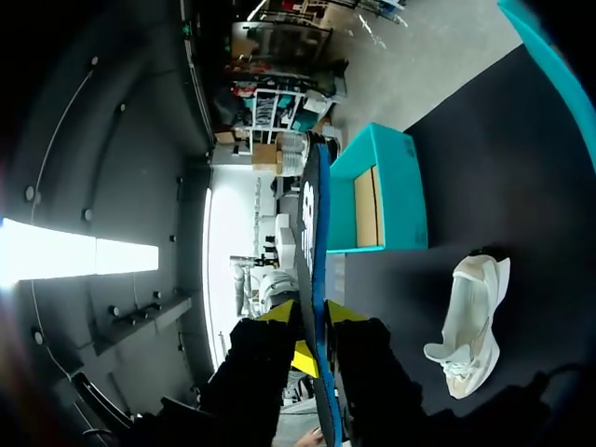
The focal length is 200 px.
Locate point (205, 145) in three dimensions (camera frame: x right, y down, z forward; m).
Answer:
(-2.637, -2.090, 4.055)

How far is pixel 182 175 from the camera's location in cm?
421.5

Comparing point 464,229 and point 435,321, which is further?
point 435,321

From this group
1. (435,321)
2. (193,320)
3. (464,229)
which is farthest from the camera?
(193,320)

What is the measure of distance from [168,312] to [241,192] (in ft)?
10.768

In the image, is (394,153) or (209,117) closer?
(394,153)

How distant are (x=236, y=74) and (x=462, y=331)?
3464 millimetres

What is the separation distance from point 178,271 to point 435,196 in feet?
17.102

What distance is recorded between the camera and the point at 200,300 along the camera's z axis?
408.7cm

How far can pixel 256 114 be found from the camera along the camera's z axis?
3070 mm

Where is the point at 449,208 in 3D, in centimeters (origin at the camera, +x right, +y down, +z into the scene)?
(29.6, -4.6, 34.2)

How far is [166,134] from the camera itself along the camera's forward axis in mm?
2916

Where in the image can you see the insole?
(312,214)

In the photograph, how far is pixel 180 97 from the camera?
7.366ft

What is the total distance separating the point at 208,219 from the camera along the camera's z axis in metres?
4.361

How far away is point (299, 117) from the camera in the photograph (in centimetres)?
330.4

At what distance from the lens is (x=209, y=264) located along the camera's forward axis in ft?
14.054

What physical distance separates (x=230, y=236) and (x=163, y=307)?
7.713 ft
